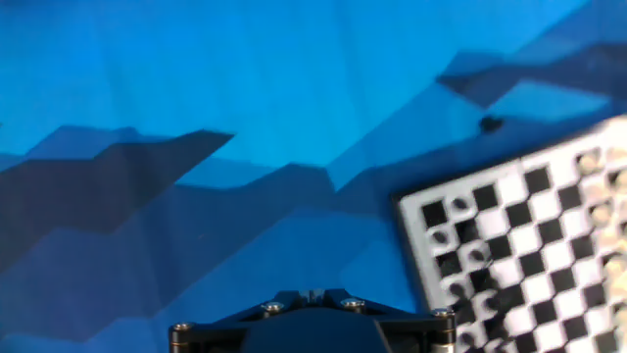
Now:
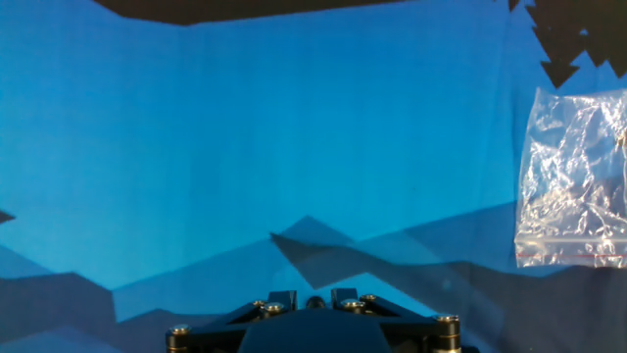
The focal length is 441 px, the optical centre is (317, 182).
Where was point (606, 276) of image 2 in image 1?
out of view
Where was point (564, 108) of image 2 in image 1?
out of view
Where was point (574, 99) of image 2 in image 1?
out of view
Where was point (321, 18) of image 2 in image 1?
out of view
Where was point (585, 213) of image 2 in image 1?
out of view
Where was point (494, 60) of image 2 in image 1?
out of view
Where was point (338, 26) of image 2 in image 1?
out of view
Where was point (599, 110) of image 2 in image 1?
out of view
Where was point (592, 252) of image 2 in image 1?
out of view
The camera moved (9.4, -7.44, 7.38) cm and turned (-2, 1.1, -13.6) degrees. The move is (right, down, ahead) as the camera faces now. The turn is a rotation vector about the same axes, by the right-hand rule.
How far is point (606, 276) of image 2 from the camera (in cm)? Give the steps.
Same point in image 1: out of view, so can't triangulate
Estimated depth ≈ 32.4 cm
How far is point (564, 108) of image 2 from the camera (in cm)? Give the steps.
Same point in image 1: out of view, so can't triangulate
Estimated depth ≈ 30.8 cm
